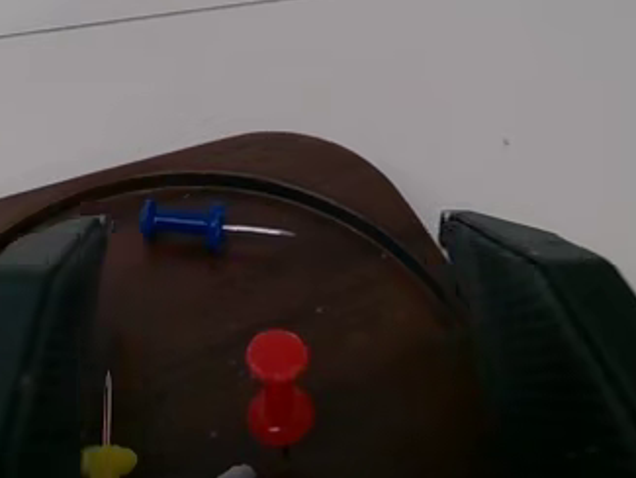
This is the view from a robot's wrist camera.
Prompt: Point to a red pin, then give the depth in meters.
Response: x=276, y=386, 0.126 m

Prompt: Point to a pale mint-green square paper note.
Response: not in frame

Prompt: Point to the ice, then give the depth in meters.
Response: no ice in view

